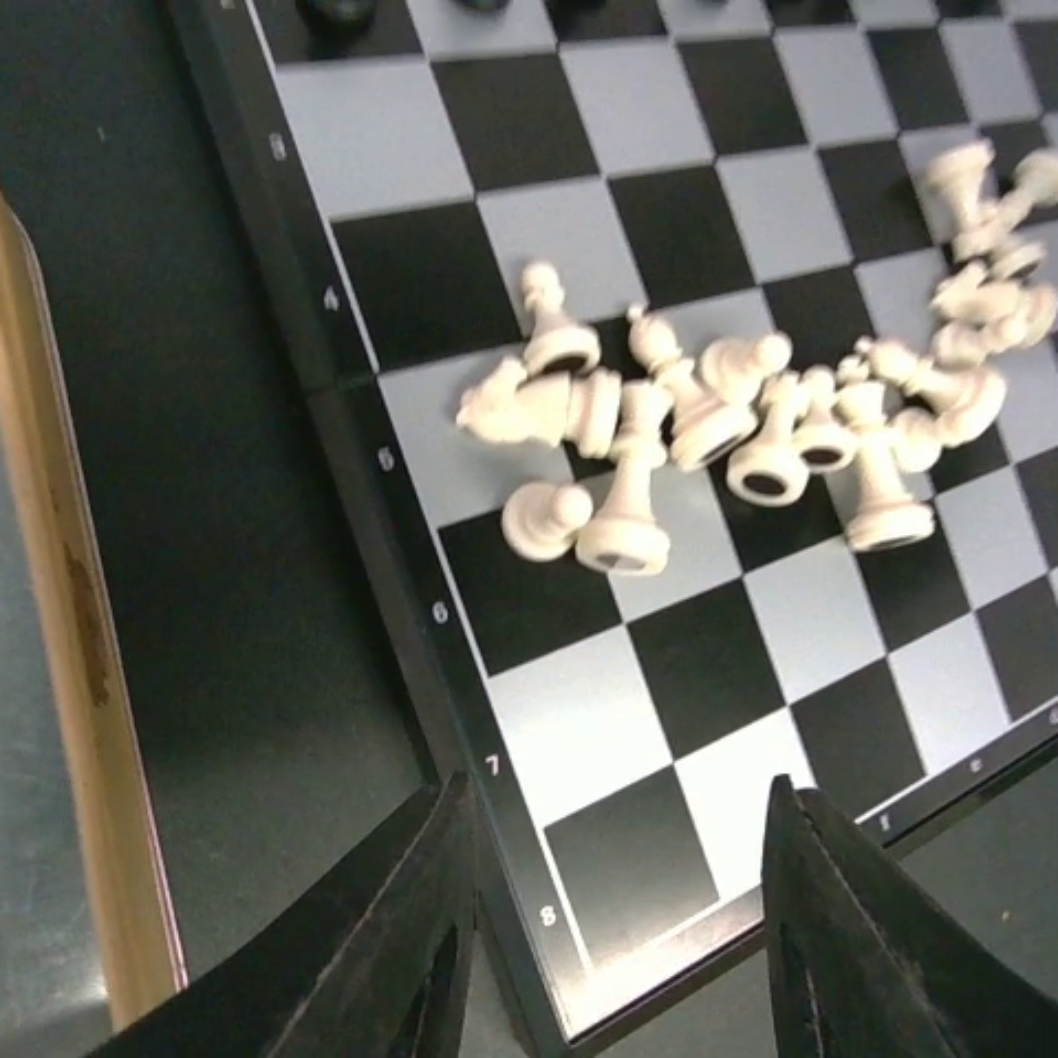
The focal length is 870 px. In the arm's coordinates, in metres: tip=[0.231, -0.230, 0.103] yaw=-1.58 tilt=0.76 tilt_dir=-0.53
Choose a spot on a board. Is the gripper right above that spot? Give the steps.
Board: pixel (638, 728)
Going straight down, the gripper lands at: (451, 778)
Error right in the picture ≈ 0.039 m
Error up in the picture ≈ 0.009 m
Picture right, in the arm's axes = (cos(yaw), sin(yaw)) = (cos(-1.58), sin(-1.58)) = (-0.009, -1.000)
Picture up, in the arm's axes = (-sin(yaw), cos(yaw)) = (1.000, -0.009)
Move = error right × picture right + error up × picture up = 0.039 × (-0.009, -1.000) + 0.009 × (1.000, -0.009) = (0.009, -0.039) m
Target = tip + move = (0.231, -0.230) + (0.009, -0.039) = (0.240, -0.269) m
Length of the move = √(0.009² + (-0.039)²) = 0.040 m
Lined up (within 0.02 m)? 0.040 ≥ 0.02, so no
